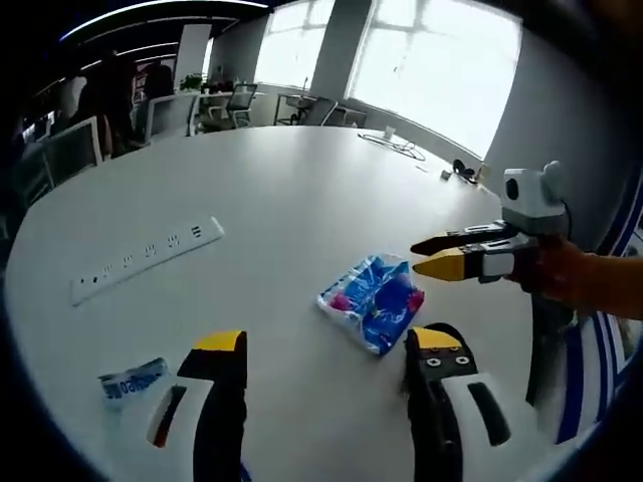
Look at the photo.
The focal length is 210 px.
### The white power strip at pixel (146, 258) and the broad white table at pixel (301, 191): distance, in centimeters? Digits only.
33.6

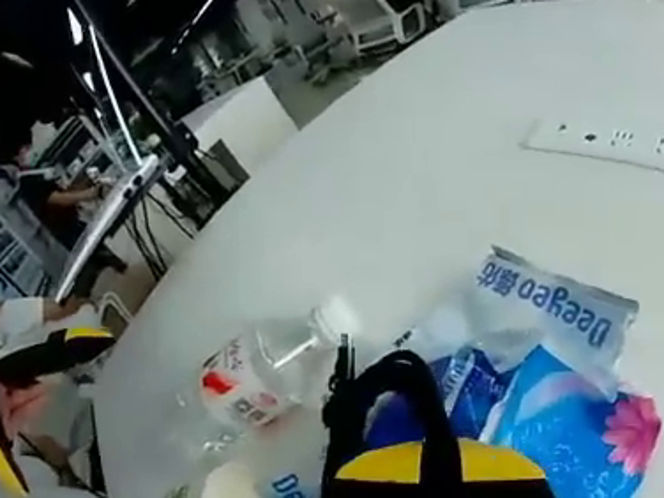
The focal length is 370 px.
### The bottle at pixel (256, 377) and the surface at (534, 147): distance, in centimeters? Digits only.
29.2

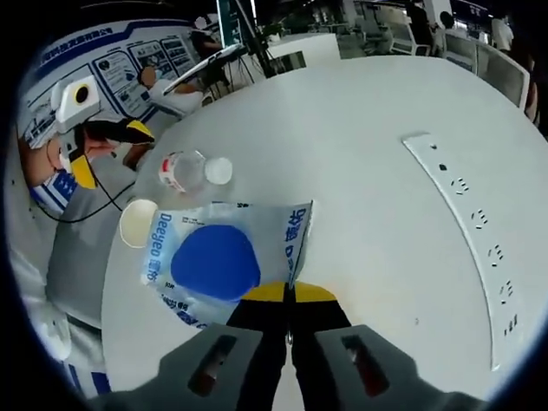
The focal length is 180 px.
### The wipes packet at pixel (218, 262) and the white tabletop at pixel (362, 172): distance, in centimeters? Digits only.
16.9

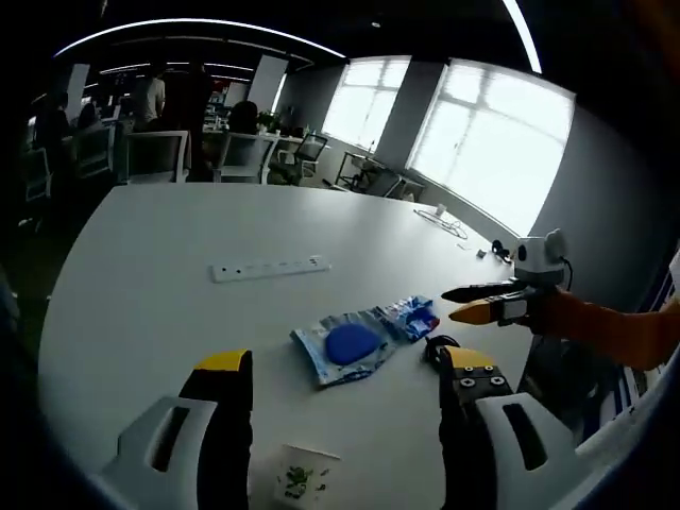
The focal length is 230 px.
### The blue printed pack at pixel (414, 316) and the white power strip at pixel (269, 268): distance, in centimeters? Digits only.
36.1

